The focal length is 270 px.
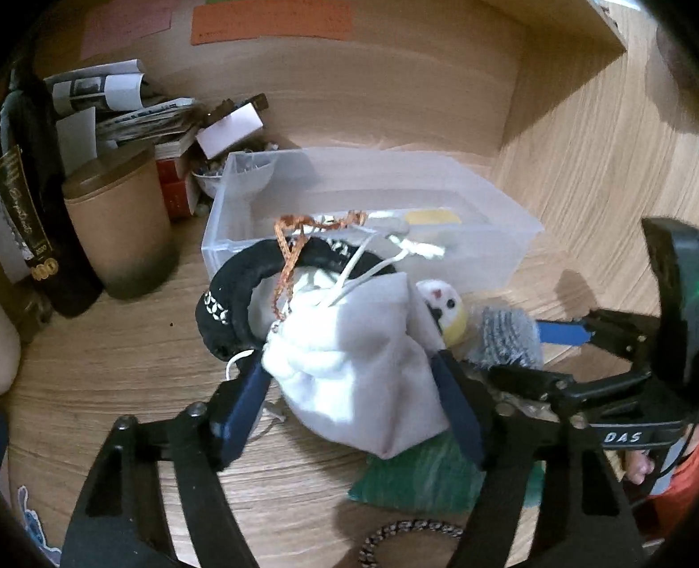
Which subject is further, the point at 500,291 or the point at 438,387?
the point at 500,291

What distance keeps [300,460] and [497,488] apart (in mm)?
106

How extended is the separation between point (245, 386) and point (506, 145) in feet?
1.801

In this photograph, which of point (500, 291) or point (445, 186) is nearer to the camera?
point (500, 291)

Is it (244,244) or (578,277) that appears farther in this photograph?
(578,277)

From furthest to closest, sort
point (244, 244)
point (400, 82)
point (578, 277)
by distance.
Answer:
point (400, 82) → point (578, 277) → point (244, 244)

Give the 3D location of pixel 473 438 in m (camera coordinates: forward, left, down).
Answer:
(0.065, -0.036, 0.045)

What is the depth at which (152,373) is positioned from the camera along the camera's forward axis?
0.139m

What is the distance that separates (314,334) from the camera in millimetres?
92

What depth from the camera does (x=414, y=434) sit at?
0.301 feet

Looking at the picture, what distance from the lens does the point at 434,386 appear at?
3.87 inches

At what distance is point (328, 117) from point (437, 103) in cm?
17.5

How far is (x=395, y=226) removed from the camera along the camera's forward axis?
0.480ft

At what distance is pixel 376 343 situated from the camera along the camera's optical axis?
0.095 meters

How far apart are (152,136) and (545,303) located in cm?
41.4

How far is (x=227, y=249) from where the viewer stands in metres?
0.122

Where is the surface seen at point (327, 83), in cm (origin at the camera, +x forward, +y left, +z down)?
(29.0, 3.0, -26.4)

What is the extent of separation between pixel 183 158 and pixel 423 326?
27.6cm

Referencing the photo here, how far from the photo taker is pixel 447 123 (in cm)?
37.2

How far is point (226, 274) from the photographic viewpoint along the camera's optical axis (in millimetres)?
111

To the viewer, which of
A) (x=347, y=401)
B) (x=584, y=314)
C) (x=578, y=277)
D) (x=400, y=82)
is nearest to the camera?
(x=347, y=401)

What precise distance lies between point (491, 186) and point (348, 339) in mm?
236

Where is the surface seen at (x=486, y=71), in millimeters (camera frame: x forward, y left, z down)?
(309, -228, -355)
